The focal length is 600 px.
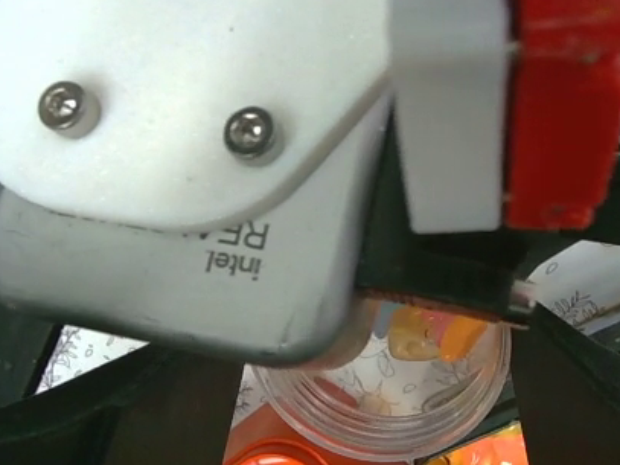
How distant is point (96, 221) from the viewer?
0.065 meters

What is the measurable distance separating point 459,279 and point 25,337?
0.315m

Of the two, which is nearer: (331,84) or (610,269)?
(331,84)

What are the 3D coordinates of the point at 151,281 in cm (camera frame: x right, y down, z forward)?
(-1.6, 0.5, 6.3)

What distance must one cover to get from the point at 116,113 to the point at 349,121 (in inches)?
0.94

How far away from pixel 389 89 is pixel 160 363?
0.065m

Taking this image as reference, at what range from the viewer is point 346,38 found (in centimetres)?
5.9

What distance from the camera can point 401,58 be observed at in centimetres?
3.5

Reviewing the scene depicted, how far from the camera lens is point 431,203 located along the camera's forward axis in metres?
0.044

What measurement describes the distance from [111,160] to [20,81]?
0.045 ft

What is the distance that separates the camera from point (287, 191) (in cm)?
5.9

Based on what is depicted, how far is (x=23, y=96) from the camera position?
0.066 metres

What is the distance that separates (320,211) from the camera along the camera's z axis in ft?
0.196

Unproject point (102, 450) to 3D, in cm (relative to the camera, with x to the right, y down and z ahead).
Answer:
(-2.6, 2.7, 7.7)

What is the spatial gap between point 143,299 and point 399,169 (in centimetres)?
2.9

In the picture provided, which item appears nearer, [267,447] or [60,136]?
[60,136]

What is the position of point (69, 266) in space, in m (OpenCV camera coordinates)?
(-0.025, 0.003, 0.065)

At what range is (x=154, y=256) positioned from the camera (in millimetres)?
63

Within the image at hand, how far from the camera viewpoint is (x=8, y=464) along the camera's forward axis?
0.194 feet

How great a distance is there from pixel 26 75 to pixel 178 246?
0.080 ft

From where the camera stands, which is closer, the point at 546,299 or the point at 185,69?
the point at 185,69
